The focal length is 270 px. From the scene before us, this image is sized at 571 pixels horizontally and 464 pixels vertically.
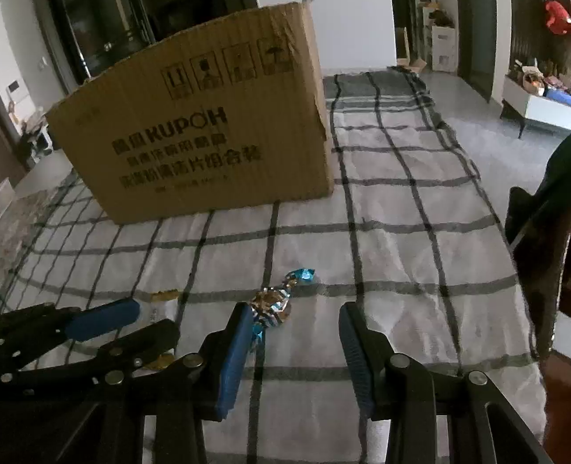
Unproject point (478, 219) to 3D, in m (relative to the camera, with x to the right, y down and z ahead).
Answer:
(0.143, -0.010, 0.166)

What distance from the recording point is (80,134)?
16.7 centimetres

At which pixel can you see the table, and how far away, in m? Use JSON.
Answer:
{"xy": [402, 250], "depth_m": 0.168}

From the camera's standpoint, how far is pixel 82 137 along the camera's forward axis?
16.9 centimetres

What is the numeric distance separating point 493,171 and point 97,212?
67.14 inches

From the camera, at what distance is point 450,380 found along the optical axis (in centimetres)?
6.4

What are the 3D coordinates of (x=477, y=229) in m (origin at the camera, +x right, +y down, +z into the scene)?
(0.137, -0.002, 0.161)

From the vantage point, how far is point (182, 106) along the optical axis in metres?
0.157

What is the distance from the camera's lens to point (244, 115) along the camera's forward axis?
0.532 feet

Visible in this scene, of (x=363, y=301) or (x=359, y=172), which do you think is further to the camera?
(x=359, y=172)

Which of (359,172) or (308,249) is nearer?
(308,249)

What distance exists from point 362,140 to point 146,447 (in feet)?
1.054

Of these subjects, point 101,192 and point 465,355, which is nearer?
point 465,355

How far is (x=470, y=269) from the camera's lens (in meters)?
0.144

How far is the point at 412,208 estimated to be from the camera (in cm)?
19.0

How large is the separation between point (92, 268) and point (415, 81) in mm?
514

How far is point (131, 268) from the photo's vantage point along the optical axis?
21.2 centimetres

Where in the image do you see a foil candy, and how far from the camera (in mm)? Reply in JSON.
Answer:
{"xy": [274, 307], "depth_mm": 149}

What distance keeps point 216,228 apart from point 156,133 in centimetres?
9.2
